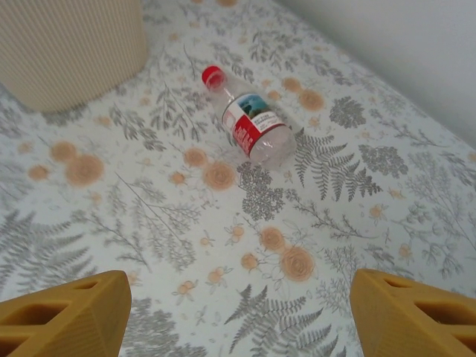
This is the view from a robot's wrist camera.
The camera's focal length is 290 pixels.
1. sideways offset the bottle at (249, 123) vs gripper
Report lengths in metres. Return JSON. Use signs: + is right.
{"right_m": 0.012}
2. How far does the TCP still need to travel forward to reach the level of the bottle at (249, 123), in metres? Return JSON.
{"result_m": 0.274}
